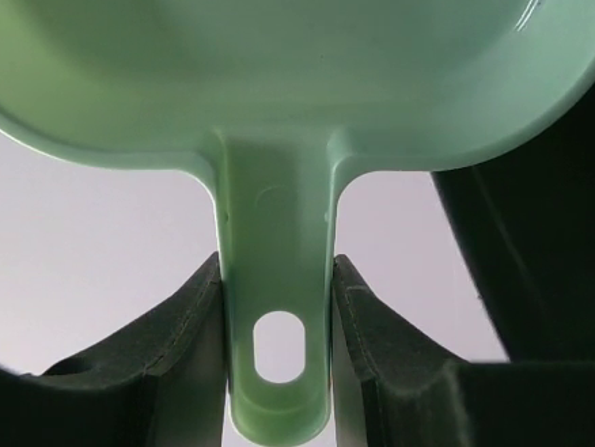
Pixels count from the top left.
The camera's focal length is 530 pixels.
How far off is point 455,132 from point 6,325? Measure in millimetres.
It comes to 347 millimetres.
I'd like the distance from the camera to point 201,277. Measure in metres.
Approximately 0.120 metres.
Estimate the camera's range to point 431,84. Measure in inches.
It's 4.7 inches away.
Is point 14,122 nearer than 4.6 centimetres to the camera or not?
No
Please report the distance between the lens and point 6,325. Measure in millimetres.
Approximately 359 millimetres.
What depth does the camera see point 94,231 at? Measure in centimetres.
Looks like 32.0 centimetres.
